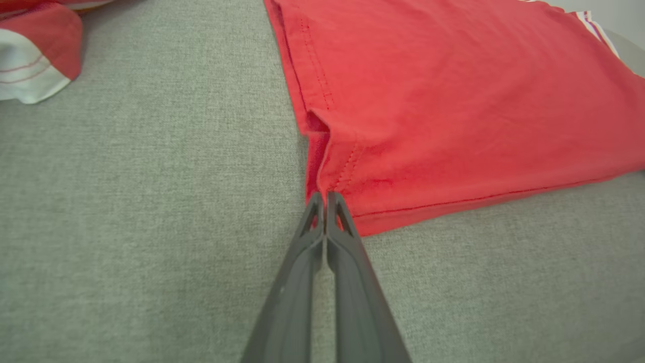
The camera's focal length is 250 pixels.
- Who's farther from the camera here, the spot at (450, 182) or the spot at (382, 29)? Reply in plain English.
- Between the spot at (450, 182) and the spot at (382, 29), the one lying at greater depth is the spot at (382, 29).
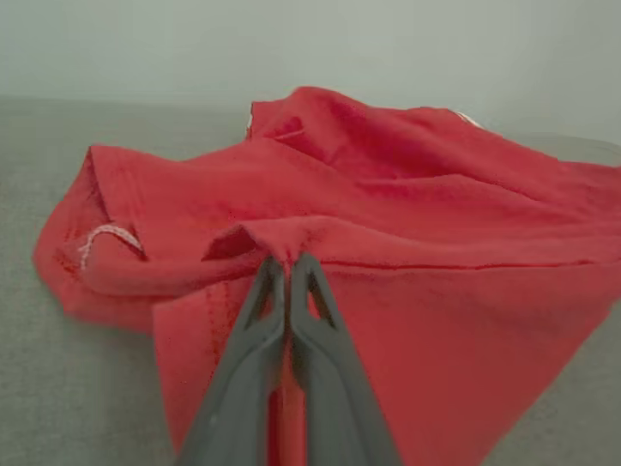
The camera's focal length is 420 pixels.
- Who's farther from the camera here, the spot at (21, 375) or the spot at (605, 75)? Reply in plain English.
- Between the spot at (21, 375) and the spot at (605, 75), the one lying at greater depth is the spot at (605, 75).
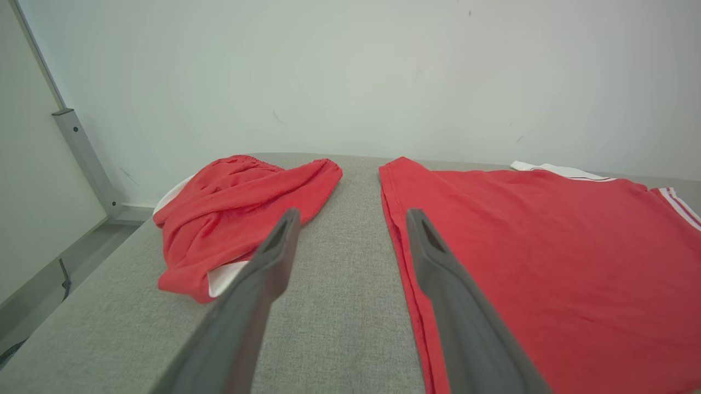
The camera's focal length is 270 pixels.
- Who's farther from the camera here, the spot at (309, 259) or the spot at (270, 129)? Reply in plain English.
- Between the spot at (309, 259) and the spot at (270, 129), the one lying at greater depth is the spot at (270, 129).
